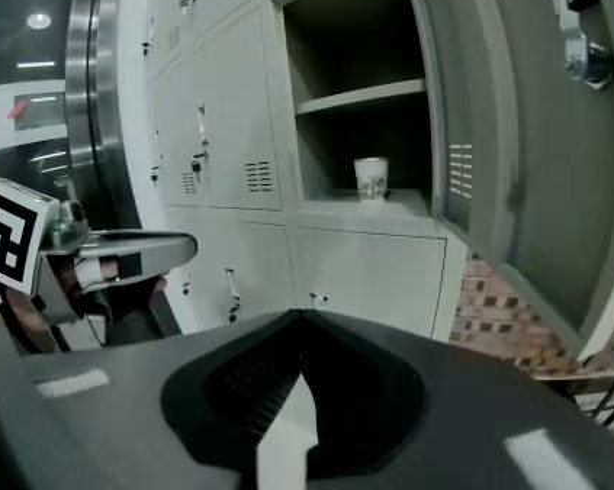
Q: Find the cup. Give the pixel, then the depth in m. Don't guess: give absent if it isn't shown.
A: (370, 179), 0.39 m
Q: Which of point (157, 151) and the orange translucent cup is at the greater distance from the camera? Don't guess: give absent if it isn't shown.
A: absent
